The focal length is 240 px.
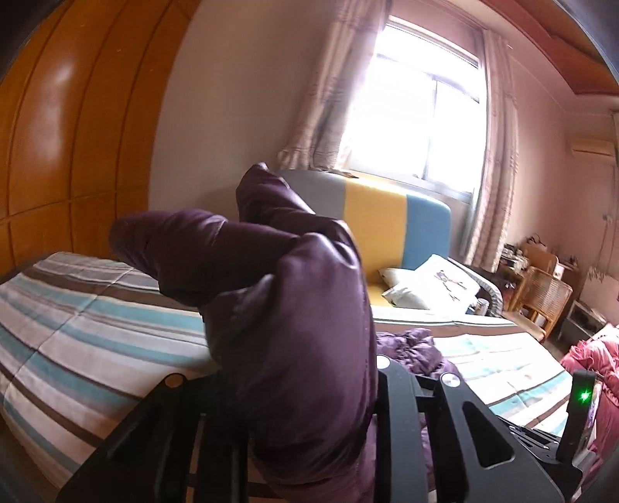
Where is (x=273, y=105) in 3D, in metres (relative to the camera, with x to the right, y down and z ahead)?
(-0.202, -0.877, 1.182)

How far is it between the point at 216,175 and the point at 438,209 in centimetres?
135.9

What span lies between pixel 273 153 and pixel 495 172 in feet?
5.003

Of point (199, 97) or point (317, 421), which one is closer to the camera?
point (317, 421)

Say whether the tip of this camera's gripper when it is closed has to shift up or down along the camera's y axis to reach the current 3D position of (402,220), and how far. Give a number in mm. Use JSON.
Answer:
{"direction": "up", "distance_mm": 226}

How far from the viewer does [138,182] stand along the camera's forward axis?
3.823 feet

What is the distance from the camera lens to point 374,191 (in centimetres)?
117.5

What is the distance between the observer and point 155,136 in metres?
1.188

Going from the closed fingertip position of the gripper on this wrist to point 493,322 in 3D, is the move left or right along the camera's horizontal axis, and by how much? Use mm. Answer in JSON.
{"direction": "right", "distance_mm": 571}

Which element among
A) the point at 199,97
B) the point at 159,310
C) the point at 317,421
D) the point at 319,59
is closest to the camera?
the point at 317,421

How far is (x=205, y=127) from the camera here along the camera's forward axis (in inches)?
47.72

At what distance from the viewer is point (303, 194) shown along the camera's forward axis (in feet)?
3.731

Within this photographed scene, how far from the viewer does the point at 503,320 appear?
1.848ft

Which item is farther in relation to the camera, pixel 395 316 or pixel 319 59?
pixel 319 59

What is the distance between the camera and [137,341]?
28.7cm

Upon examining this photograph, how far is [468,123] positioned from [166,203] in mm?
2263

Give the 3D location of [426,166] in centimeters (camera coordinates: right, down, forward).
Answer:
(82.7, -62.0, 142.3)

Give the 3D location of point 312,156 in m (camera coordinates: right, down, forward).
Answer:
(0.025, -0.550, 1.235)

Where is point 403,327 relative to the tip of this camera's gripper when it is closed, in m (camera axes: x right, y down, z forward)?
(0.214, 0.127, 0.354)

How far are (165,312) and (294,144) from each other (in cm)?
108.0

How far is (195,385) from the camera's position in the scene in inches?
2.66

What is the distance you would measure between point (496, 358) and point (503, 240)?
1.369 metres

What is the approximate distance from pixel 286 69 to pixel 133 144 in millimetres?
1010

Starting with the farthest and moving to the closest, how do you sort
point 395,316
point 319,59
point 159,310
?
point 319,59 > point 395,316 > point 159,310

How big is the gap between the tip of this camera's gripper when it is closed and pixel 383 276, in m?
1.108

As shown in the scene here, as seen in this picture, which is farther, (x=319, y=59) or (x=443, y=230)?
(x=443, y=230)

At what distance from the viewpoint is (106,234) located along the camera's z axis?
94.6cm
